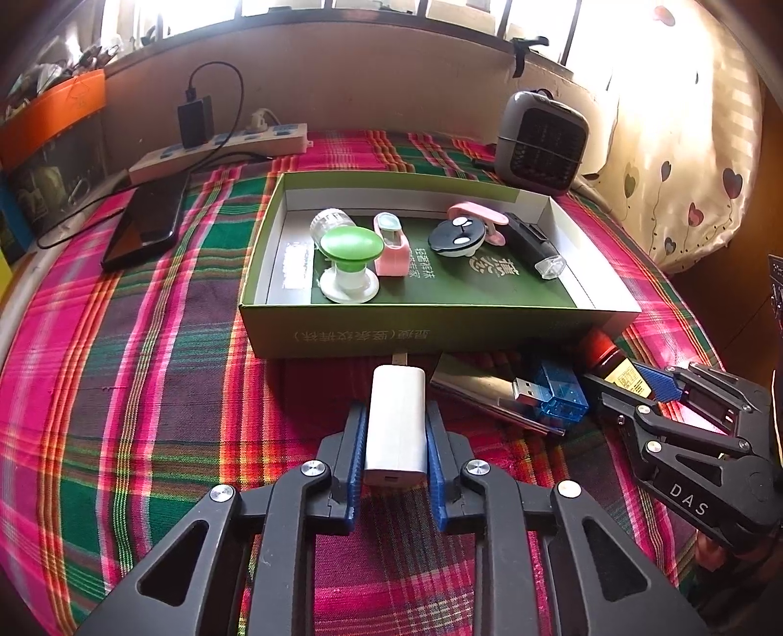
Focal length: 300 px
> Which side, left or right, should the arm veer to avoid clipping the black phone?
right
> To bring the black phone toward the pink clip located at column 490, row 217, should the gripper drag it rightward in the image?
yes
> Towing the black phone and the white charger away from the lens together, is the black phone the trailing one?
no
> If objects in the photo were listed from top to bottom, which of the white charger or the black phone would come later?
the white charger
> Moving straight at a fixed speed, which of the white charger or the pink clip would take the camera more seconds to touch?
the pink clip
